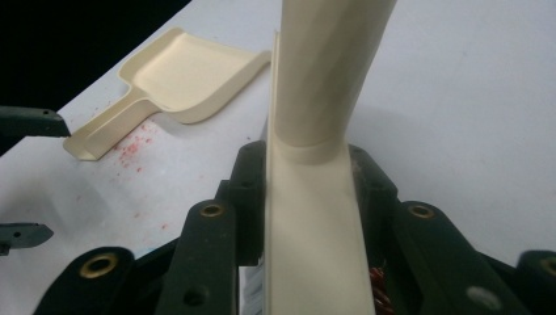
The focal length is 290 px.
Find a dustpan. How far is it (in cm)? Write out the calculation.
Pixel: (186, 75)
Edges: (75, 155), (227, 46)
Span in pixels = √((227 - 75)² + (155 - 46)²) = 187 px
Real span ≈ 18.2 cm
Distance from the camera = focal length × real span / span in pixels = 290 × 18.2 / 187 = 28.2 cm
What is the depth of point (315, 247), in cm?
7.5
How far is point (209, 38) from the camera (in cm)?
33.7
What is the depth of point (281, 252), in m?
0.074
